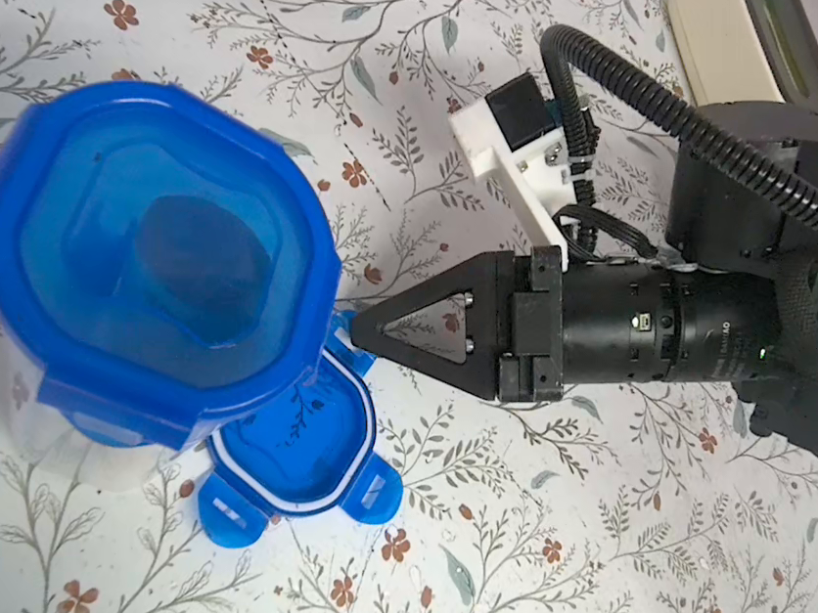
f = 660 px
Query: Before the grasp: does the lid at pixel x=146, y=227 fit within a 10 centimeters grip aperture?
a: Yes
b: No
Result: a
